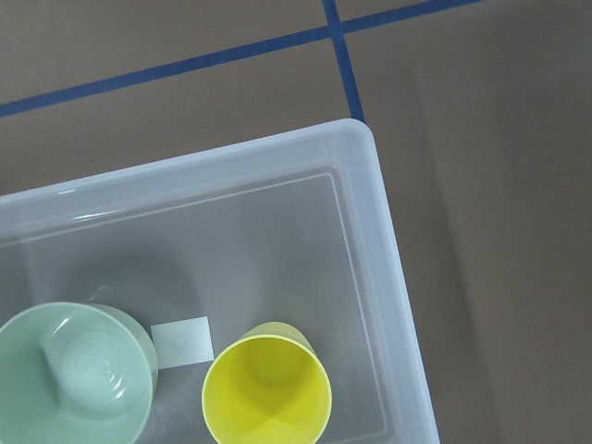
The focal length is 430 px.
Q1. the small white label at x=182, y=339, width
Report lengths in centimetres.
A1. Something like 4.3 cm.

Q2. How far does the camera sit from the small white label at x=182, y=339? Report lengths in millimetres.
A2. About 339 mm from the camera.

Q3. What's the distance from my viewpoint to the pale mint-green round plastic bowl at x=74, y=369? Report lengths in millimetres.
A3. Roughly 333 mm from the viewpoint.

